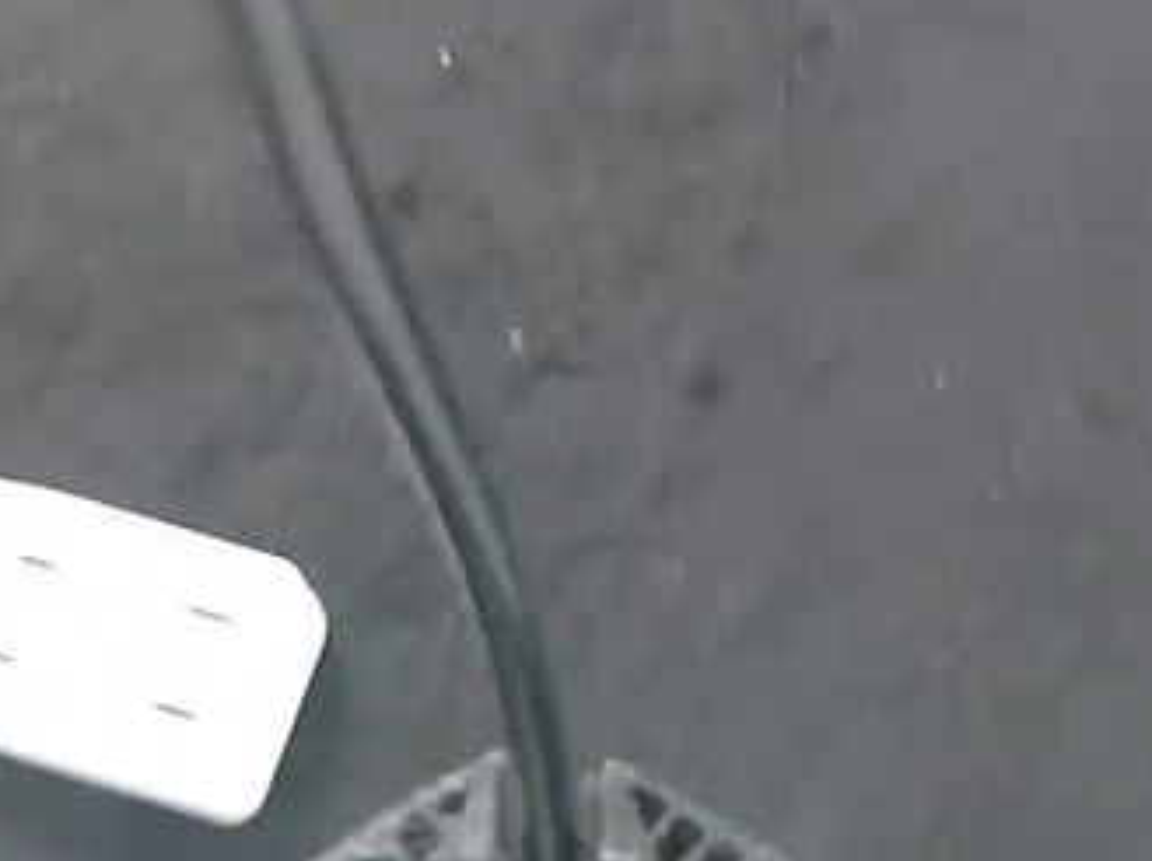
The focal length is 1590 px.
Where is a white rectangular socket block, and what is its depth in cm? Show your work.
Location: (117, 649)
Edges: (28, 760), (107, 506)
Apparent size = √((107 - 28)² + (760 - 506)²) = 266 px
True size ≈ 3.0 cm
Depth = focal length × true size / apparent size = 1590 × 3.0 / 266 = 17.9 cm
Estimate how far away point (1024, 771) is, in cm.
20.3
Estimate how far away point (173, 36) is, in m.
0.22
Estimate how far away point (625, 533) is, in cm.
20.8
